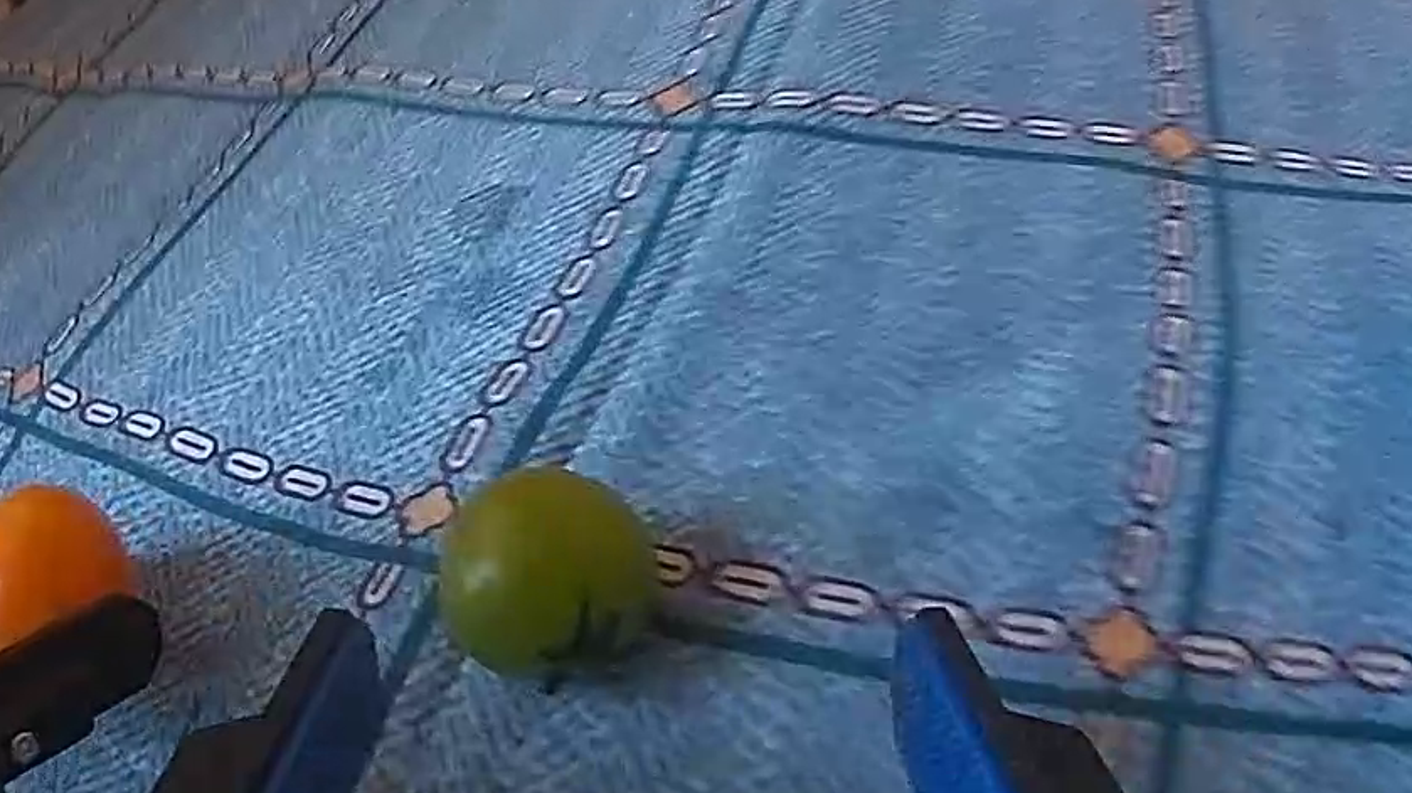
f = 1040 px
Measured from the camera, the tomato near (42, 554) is 16 cm away.
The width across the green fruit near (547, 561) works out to 3 cm.
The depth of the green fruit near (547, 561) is 15 cm.
